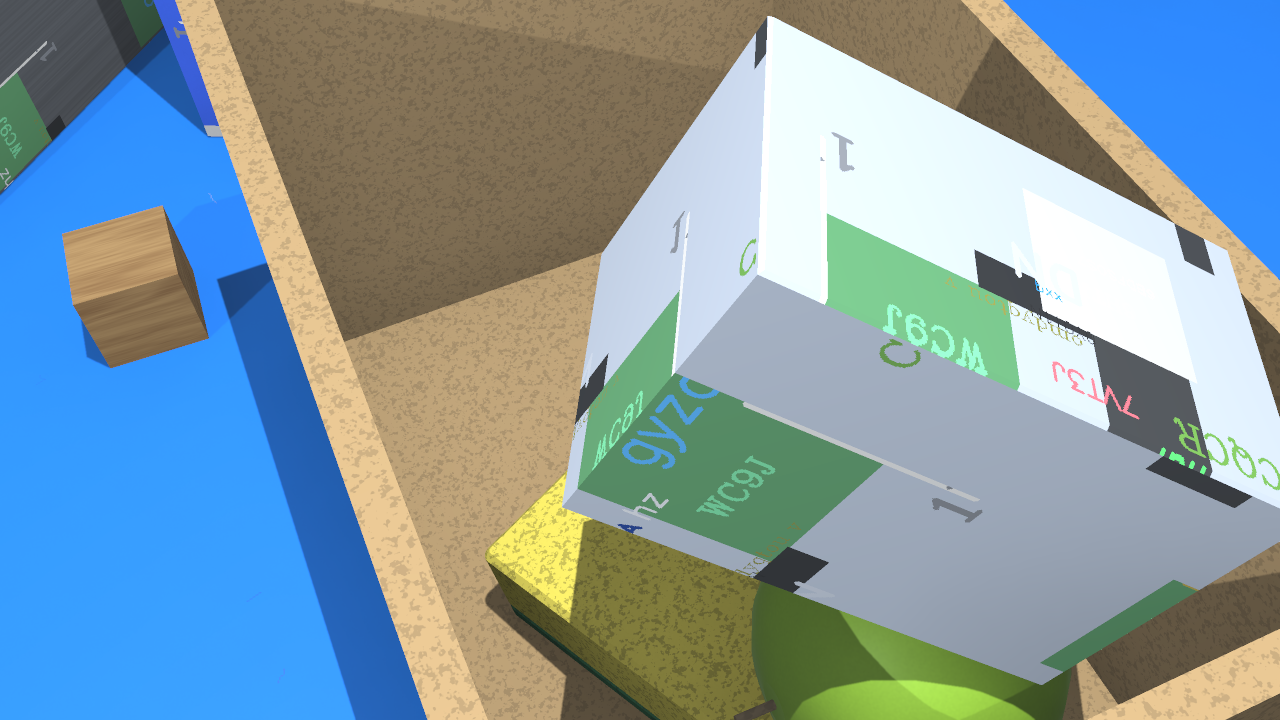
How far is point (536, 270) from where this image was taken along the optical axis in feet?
1.69

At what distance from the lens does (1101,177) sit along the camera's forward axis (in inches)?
12.43

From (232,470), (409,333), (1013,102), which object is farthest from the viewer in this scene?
(409,333)

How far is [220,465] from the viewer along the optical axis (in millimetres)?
471

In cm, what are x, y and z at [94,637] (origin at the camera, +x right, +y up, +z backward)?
(-17.9, -9.1, -43.1)

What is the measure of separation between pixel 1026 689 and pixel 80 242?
1.224 feet

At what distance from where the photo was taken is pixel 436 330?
501mm

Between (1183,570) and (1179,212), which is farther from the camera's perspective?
(1179,212)

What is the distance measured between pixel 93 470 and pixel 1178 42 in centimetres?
48.9

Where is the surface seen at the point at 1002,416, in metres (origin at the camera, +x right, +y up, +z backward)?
(0.060, -0.009, -0.217)

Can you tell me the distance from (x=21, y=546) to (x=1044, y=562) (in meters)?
0.36

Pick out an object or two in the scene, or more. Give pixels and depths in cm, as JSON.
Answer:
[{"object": "block", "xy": [134, 286], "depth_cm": 47.4}]

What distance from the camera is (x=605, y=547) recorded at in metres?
0.39

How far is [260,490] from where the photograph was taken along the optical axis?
0.46 metres

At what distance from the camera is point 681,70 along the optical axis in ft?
1.53

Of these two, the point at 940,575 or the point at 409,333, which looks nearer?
the point at 940,575

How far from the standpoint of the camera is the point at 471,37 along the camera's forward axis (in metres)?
0.42

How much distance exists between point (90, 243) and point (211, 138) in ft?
0.34
